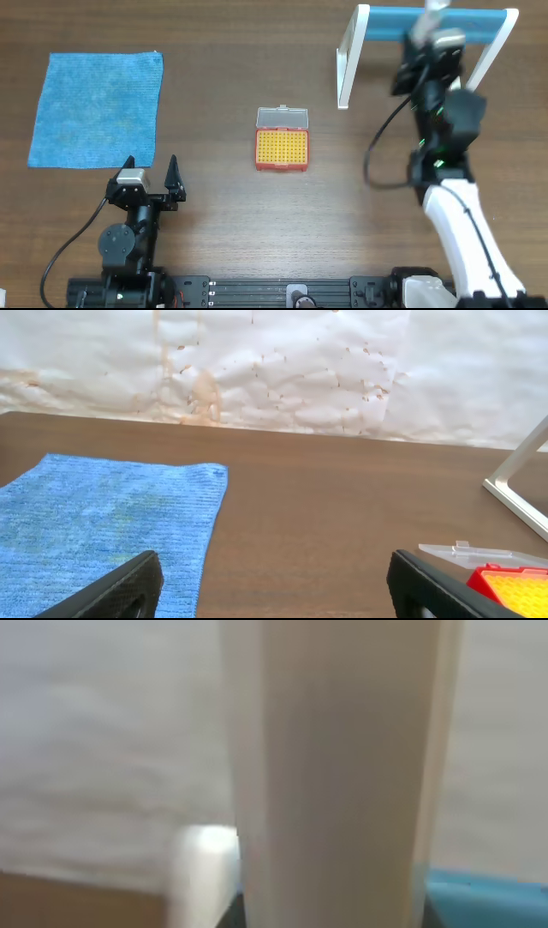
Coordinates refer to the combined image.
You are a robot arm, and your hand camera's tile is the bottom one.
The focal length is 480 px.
What distance separates the surface at 463,724 from the camera in inches? Round it. Use a full sentence.

The camera depth at the surface at 463,724 is 17 inches.

does the surface at 107,789 sit further than 46 inches away from the lens

Nope

I'd like the distance from the camera to the surface at 446,848. (in inches) Round it. Use a full sentence.

The surface at 446,848 is at a depth of 19 inches.

Can you tell how far the surface at 138,660 is from the camera in inches? Round it. Use a full sentence.

From the lens, the surface at 138,660 is about 19 inches away.

Could you estimate how far the surface at 66,675 is from the camera in inches? Round it. Use a full sentence.

Relative to the camera, the surface at 66,675 sits at a depth of 20 inches.

Q: distance between the surface at 463,724 and the surface at 138,660 in inches? Round it. Use a full sentence.

From the surface at 463,724 to the surface at 138,660 it is 12 inches.

